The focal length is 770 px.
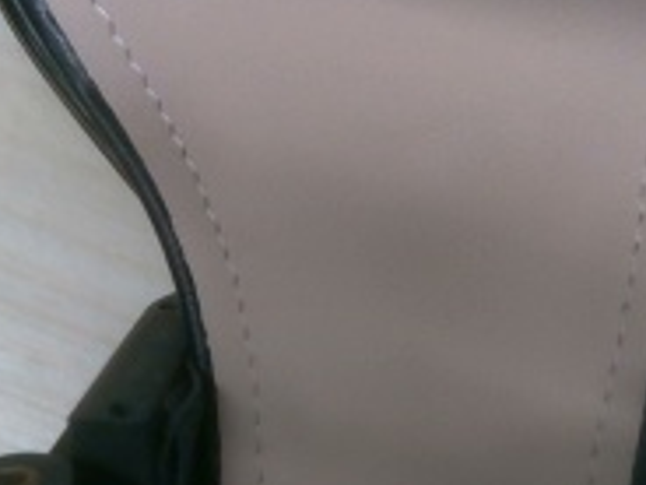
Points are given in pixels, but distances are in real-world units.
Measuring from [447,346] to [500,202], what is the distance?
0.015m

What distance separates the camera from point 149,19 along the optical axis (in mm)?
73

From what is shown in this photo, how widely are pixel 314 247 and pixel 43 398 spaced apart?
7.4 cm

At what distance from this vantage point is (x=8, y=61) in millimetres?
121

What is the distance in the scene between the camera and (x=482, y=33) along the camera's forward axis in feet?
0.241

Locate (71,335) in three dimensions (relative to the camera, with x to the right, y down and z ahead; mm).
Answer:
(-41, 15, 126)

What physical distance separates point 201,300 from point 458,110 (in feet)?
0.103

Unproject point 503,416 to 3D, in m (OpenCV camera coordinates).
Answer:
(0.018, 0.018, 0.076)

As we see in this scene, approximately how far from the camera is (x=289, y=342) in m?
0.077

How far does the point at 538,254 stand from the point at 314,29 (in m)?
0.031

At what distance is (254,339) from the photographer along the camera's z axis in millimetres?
77

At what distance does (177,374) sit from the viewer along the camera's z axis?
7.8cm

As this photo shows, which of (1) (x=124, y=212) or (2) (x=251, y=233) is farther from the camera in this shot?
(1) (x=124, y=212)

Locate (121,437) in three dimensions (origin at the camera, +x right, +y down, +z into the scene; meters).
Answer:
(-0.018, 0.018, 0.069)

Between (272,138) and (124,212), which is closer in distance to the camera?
(272,138)

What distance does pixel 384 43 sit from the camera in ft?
0.242

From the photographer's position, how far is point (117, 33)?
0.073m

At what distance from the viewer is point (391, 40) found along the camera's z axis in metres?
0.074

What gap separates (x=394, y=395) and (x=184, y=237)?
0.026 meters

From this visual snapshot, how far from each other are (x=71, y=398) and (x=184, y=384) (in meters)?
0.058
